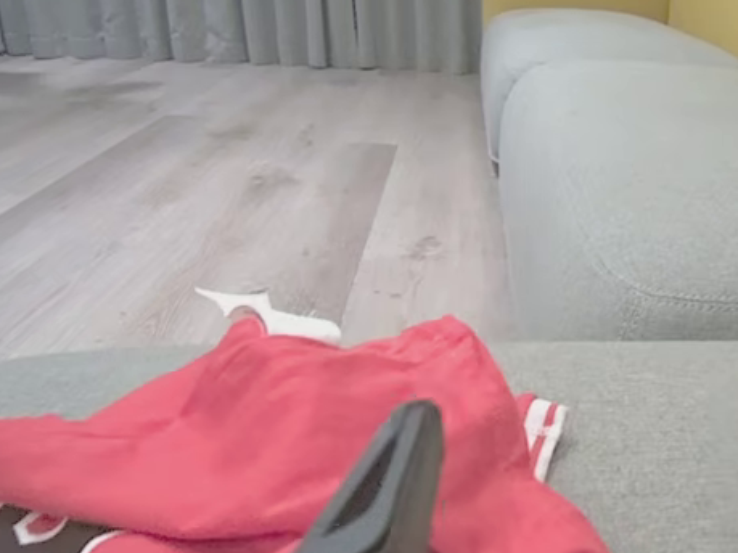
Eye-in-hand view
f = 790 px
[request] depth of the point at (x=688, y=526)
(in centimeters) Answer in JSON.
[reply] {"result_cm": 23.1}
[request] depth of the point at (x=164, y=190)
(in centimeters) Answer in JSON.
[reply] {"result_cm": 198.3}
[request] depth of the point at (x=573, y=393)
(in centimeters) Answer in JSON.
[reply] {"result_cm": 32.8}
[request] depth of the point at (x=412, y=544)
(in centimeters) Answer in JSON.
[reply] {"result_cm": 8.4}
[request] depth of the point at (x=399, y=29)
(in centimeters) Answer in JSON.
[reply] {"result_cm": 365.0}
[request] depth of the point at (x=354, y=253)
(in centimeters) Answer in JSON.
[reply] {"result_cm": 157.5}
